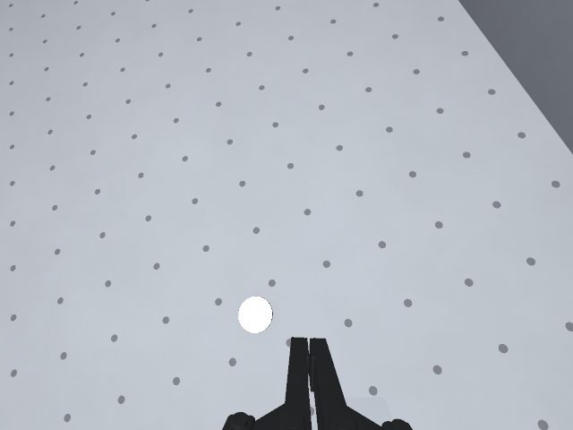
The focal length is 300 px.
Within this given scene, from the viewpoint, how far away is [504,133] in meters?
0.211

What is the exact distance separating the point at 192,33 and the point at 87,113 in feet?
0.408

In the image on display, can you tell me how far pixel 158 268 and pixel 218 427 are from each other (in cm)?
11.3

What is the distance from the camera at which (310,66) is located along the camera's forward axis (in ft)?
0.831

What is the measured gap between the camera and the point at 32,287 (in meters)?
0.233

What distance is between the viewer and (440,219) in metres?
0.200

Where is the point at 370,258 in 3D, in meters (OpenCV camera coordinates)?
(0.056, 0.029, 0.200)

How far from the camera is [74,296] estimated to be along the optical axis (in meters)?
0.225

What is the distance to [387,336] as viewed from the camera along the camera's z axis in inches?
7.27

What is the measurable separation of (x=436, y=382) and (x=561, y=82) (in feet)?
1.809

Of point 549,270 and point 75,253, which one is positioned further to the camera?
point 75,253

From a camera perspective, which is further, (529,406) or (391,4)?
(391,4)

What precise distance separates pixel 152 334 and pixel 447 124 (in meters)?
0.261

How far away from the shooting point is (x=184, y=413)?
19.0 cm

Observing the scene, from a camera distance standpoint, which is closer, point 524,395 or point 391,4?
point 524,395

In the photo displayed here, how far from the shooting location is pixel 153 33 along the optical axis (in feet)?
0.965

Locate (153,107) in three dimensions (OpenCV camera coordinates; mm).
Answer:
(-119, -96, 267)

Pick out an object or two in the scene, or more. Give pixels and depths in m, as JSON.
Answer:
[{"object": "coin", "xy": [255, 314], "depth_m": 0.199}]
